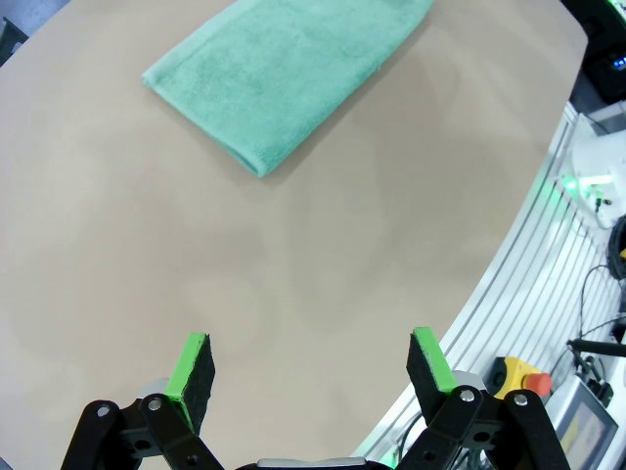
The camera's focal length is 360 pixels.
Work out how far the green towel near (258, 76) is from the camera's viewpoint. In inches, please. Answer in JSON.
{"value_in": 13.0}
